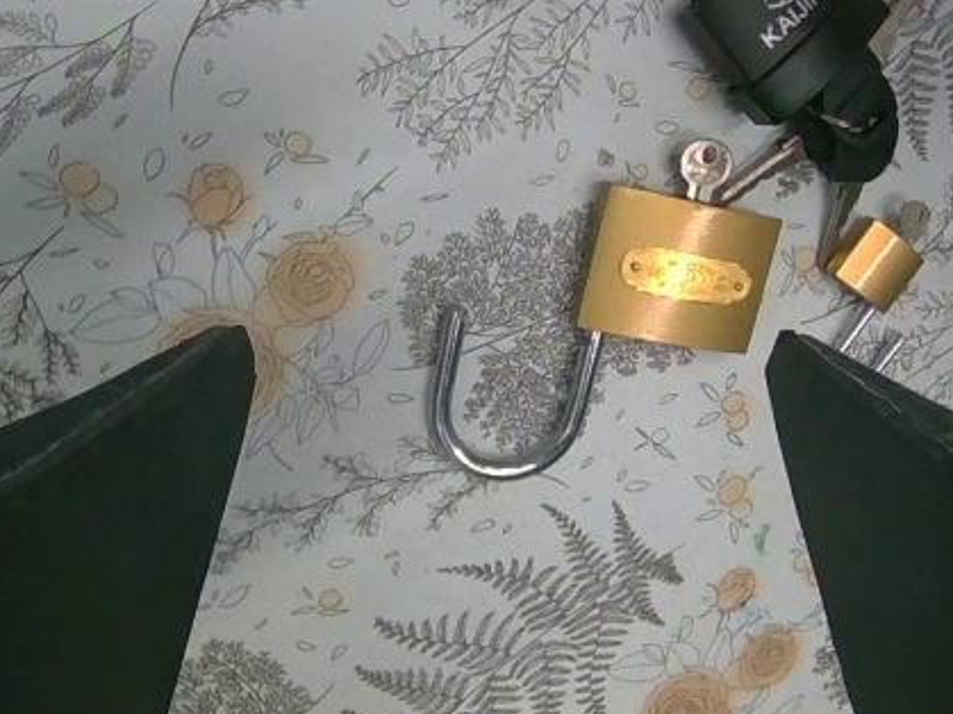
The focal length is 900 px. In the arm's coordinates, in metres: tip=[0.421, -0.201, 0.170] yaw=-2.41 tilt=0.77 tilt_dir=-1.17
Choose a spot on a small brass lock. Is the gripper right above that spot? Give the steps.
Small brass lock: pixel (676, 269)
Going straight down, the gripper lands at: (379, 232)
Offset right in the image ≈ 0.097 m
Offset up in the image ≈ -0.013 m
Image right, in the arm's axes = (cos(yaw), sin(yaw)) = (cos(-2.41), sin(-2.41)) = (-0.744, -0.668)
Image up, in the arm's axes = (-sin(yaw), cos(yaw)) = (0.668, -0.744)
Move = offset right × image right + offset up × image up = 0.097 × (-0.744, -0.668) + (-0.013) × (0.668, -0.744) = (-0.081, -0.055) m
New position = tip + move = (0.421, -0.201) + (-0.081, -0.055) = (0.340, -0.256) m
Length of the move = √((-0.081)² + (-0.055)²) = 0.098 m
Lined up (within 0.02 m)? 0.098 ≥ 0.02, so no
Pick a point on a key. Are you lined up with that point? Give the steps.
Key: pixel (706, 162)
Going straight down, the gripper lands at: (379, 232)
Offset right in the image ≈ 0.111 m
Offset up in the image ≈ 0.022 m
Image right, in the arm's axes = (cos(yaw), sin(yaw)) = (cos(-2.41), sin(-2.41)) = (-0.744, -0.668)
Image up, in the arm's axes = (-sin(yaw), cos(yaw)) = (0.668, -0.744)
Move = offset right × image right + offset up × image up = 0.111 × (-0.744, -0.668) + 0.022 × (0.668, -0.744) = (-0.068, -0.091) m
New position = tip + move = (0.421, -0.201) + (-0.068, -0.091) = (0.353, -0.292) m
Length of the move = √((-0.068)² + (-0.091)²) = 0.114 m
Lined up (within 0.02 m)? 0.114 ≥ 0.02, so no
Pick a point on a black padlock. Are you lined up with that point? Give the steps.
Black padlock: pixel (788, 19)
Going straight down, the gripper lands at: (379, 232)
Offset right in the image ≈ 0.126 m
Offset up in the image ≈ 0.068 m
Image right, in the arm's axes = (cos(yaw), sin(yaw)) = (cos(-2.41), sin(-2.41)) = (-0.744, -0.668)
Image up, in the arm's axes = (-sin(yaw), cos(yaw)) = (0.668, -0.744)
Move = offset right × image right + offset up × image up = 0.126 × (-0.744, -0.668) + 0.068 × (0.668, -0.744) = (-0.048, -0.135) m
New position = tip + move = (0.421, -0.201) + (-0.048, -0.135) = (0.373, -0.336) m
Length of the move = √((-0.048)² + (-0.135)²) = 0.143 m
Lined up (within 0.02 m)? 0.143 ≥ 0.02, so no
